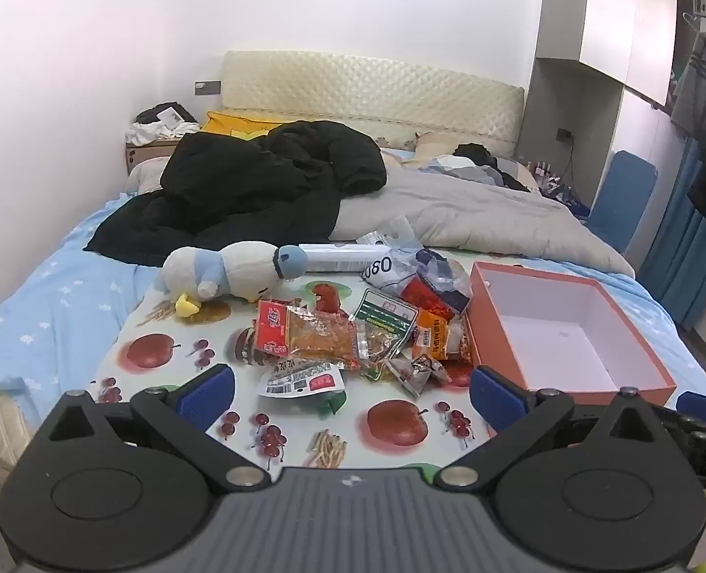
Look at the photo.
[request] What's the depth to the open orange box at (x=567, y=341)?
A: 0.395 m B: 0.648 m
[reply] B
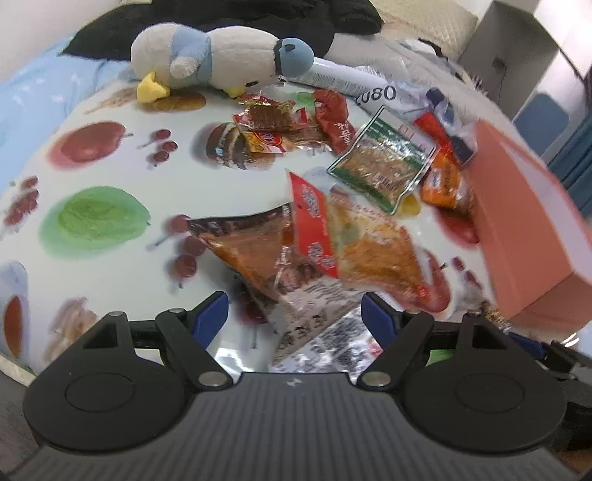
[request] What's the depth to the plush bird at (x=222, y=63)?
A: 0.306 m B: 0.614 m C: 0.433 m D: 0.216 m
[reply] A
